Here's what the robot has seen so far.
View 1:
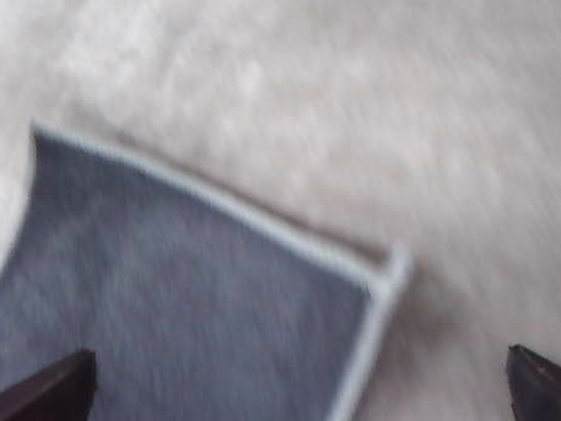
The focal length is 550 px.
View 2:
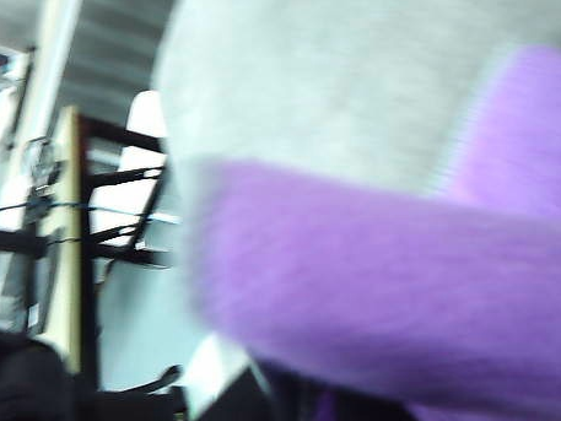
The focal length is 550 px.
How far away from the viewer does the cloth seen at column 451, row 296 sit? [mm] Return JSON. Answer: {"estimate_mm": 89}
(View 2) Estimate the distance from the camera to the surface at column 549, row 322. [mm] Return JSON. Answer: {"estimate_mm": 89}
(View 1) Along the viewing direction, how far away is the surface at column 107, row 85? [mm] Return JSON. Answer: {"estimate_mm": 354}
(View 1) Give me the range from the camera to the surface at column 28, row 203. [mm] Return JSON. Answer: {"estimate_mm": 340}
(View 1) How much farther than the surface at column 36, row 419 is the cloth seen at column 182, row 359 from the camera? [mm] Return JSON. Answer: {"estimate_mm": 138}
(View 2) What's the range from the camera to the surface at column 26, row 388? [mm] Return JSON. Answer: {"estimate_mm": 326}
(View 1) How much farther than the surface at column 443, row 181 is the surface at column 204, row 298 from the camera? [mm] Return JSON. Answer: {"estimate_mm": 45}
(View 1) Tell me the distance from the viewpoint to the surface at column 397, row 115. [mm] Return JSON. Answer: {"estimate_mm": 214}
